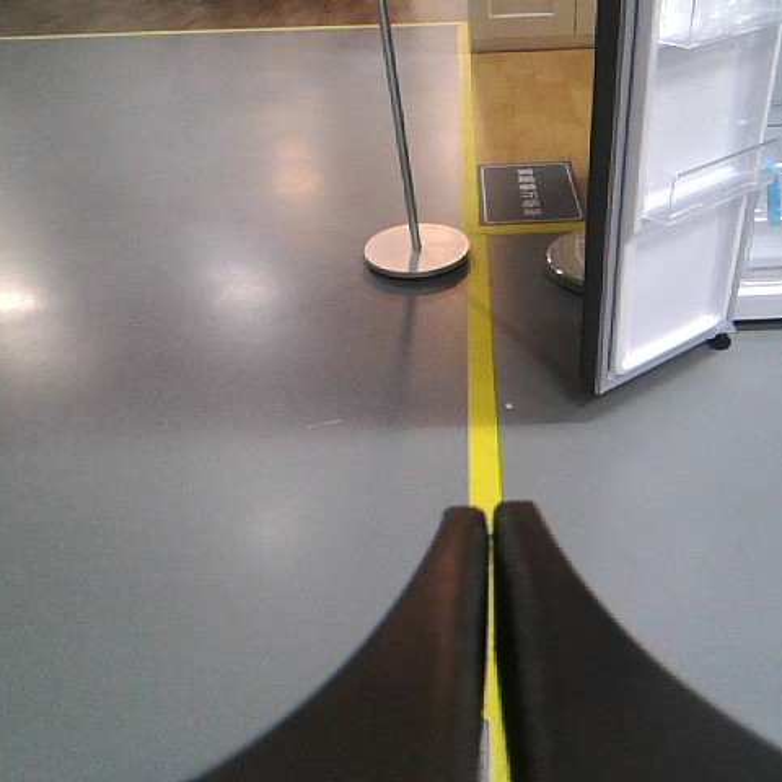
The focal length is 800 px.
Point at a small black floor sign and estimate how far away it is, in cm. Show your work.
Position in the image: (518, 191)
Edges: (481, 195), (576, 190)
Span in pixels = √((576 − 481)² + (195 − 190)²) = 95 px
Physical span ≈ 28.3 cm
Depth = focal length × physical span / span in pixels = 800 × 28.3 / 95 = 238.3 cm
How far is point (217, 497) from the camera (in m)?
1.397
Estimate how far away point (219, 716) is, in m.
1.062
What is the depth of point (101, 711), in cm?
107.3
